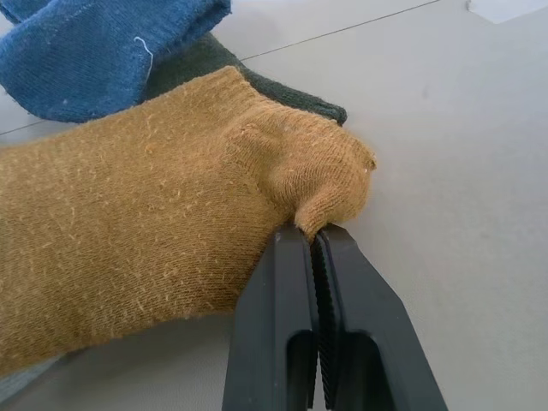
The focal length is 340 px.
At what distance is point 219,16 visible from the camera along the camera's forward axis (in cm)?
13.0

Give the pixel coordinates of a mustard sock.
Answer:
[154,222]

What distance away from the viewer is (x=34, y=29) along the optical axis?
0.126 meters

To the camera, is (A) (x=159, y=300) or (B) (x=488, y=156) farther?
(B) (x=488, y=156)

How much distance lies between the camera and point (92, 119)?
137mm

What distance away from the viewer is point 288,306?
0.062 m

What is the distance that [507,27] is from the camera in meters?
0.156

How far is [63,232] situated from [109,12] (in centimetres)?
9.3

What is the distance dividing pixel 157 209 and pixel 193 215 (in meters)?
0.012

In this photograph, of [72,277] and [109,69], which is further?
[109,69]

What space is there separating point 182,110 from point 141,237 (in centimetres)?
4.9

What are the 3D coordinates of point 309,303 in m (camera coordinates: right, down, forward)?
(0.007, 0.018, 0.065)

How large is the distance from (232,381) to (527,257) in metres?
0.096

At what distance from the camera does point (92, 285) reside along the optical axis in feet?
0.285

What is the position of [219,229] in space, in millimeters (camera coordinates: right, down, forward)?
(-15, 6, 90)

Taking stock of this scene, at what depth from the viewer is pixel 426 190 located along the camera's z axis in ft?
0.383

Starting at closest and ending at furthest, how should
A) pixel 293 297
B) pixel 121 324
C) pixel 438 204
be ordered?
pixel 293 297, pixel 121 324, pixel 438 204

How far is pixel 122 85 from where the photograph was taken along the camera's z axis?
13.2 centimetres
